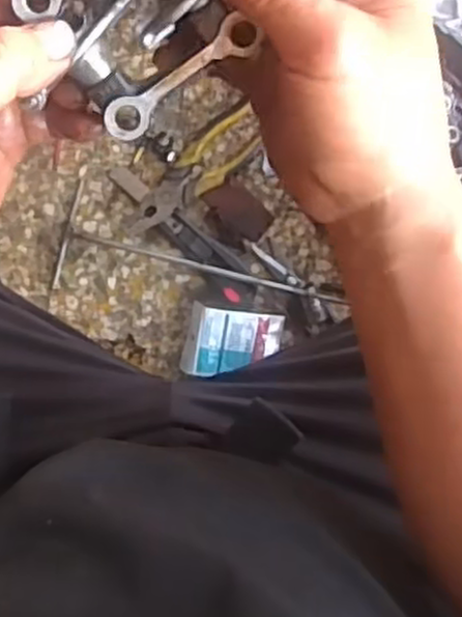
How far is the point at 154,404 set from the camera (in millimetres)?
457

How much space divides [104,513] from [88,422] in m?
0.11

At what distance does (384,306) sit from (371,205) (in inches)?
1.75

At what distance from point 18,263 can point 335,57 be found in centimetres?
61.0

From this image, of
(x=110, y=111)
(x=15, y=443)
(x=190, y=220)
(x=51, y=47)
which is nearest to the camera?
(x=51, y=47)

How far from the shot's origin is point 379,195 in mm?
288

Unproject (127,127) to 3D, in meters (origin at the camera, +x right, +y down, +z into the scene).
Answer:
(-0.041, -0.072, 0.307)

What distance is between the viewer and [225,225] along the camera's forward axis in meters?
0.79

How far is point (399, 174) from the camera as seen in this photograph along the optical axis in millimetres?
282

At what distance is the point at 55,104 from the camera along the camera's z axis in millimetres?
311

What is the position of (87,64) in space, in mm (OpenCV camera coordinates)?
(-54, -92, 292)

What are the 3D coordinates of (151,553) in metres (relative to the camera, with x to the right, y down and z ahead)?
(-0.032, 0.098, 0.324)

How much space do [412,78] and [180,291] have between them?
1.819 ft

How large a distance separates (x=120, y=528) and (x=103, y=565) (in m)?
0.02

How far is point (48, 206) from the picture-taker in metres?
0.80

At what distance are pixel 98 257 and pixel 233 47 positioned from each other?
1.779 ft

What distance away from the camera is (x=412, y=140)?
0.28 m

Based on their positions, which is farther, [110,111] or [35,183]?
[35,183]

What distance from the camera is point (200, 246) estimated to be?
2.582 feet

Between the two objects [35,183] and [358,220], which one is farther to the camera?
[35,183]

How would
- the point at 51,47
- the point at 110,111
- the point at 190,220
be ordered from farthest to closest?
the point at 190,220, the point at 110,111, the point at 51,47

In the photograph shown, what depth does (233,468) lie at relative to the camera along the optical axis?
1.294 feet
